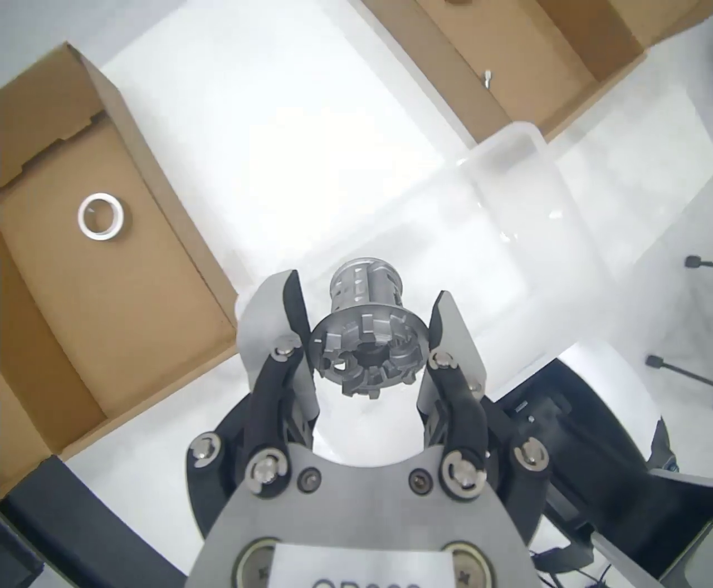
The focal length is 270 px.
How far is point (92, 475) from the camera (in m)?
0.291
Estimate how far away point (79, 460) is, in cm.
28.9
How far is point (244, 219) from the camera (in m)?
0.284
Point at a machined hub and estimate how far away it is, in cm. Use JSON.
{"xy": [370, 346], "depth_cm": 11.7}
